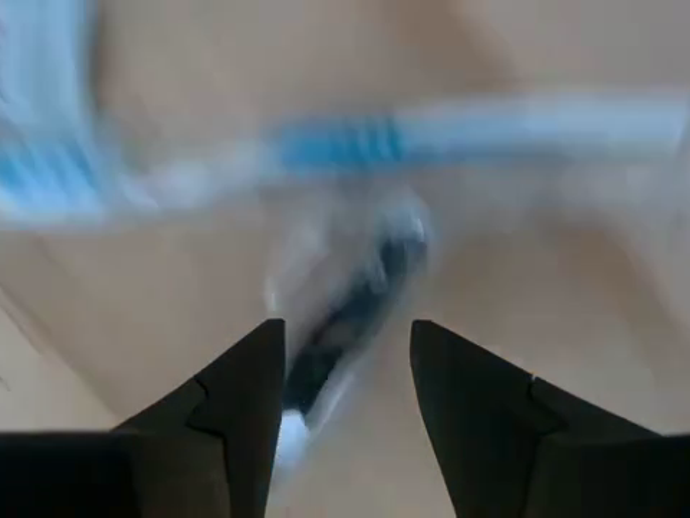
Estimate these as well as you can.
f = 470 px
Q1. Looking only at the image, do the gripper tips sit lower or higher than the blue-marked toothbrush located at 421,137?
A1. lower

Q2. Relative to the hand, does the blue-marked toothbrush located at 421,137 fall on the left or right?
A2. right

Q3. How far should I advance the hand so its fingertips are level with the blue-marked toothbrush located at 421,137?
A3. 16 mm

